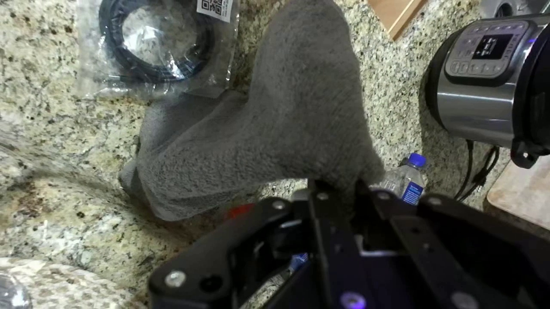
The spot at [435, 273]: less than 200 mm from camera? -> yep
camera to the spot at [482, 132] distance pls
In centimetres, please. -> 57.9 cm
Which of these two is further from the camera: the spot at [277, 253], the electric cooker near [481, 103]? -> the electric cooker near [481, 103]
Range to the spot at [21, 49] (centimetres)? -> 34.6 cm
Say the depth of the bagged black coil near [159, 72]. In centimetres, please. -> 40.7 cm
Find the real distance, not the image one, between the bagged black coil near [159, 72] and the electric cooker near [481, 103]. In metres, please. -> 0.518 m
